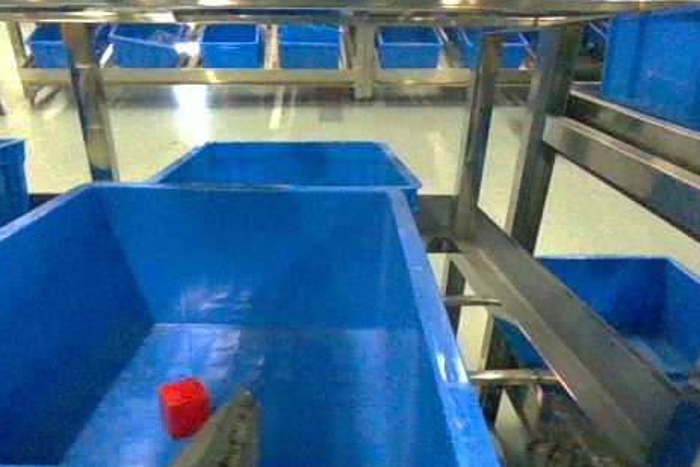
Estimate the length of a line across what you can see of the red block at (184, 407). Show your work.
Actual size ≈ 4.3 cm
Edge pixels: (160, 413), (210, 401)
Size in pixels = √((210 - 160)² + (413 - 401)²) = 51 px
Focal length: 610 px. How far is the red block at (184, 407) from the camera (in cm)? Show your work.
Depth = focal length × actual size / size in pixels = 610 × 4.3 / 51 = 51.4 cm
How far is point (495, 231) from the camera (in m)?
1.007
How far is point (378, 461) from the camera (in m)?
0.503
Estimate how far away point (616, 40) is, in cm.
102.4
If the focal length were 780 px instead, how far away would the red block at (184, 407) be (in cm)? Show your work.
Depth = focal length × actual size / size in pixels = 780 × 4.3 / 51 = 65.8 cm
